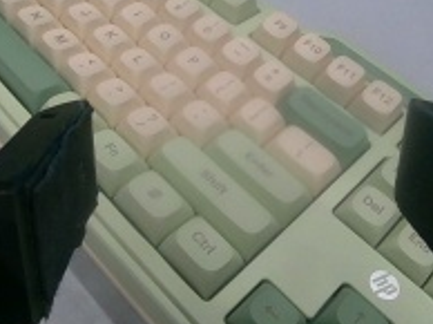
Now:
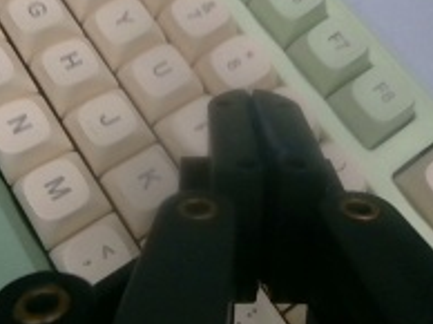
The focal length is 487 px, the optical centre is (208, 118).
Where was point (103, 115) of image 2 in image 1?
[82, 10]
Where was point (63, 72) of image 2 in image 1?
out of view
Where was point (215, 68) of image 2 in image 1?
out of view
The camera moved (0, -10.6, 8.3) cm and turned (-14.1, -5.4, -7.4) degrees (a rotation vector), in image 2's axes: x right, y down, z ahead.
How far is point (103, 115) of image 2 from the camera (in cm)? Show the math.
In image 1: (82, 10)
Lens distortion: small
Corrected for the turn = (82, 10) rotated by (14.1, 5.4, 7.4) degrees = (145, -136)
Shift in y = -136 - 115 = -251 px
Pixels from centre = -136 - 118 = -254 px
Depth = (focal length * move down - pixels from centre * move ahead) / shift = (487 * (-10.6) - (-254) * 8.3) / (-251) = (-5162.2 - (-2108.2)) / (-251) = -3054 / (-251) = 12.2 cm
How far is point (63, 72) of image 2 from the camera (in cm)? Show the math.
In image 1: out of view, so can't triangulate
Depth by eye: about 12.4 cm
